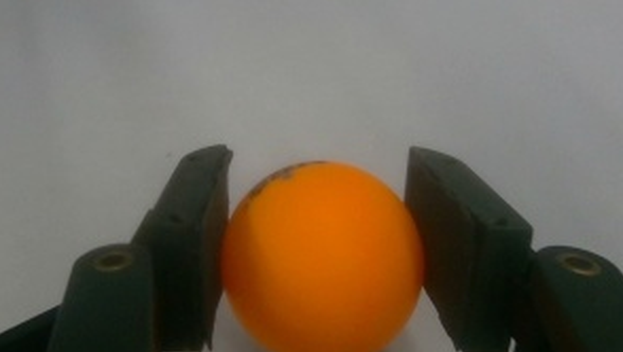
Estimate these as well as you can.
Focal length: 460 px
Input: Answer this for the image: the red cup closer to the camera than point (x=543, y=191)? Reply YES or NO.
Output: I can't tell, because I don't see any red cup.
Input: Where along the depth axis is the ball, counting from the camera?
Output: I'd say 0.067 meters.
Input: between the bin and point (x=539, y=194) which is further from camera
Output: The camera can't see the bin from here.
Input: Give the depth of point (x=270, y=234) relative to the camera.
Output: It's roughly 0.070 meters from the lens.
Input: If you stretched a string from point (x=183, y=194) straight to point (x=590, y=138), how long would it be?
Output: ~0.140 meters
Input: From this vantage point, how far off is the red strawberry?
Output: This photo doesn't show any red strawberry.
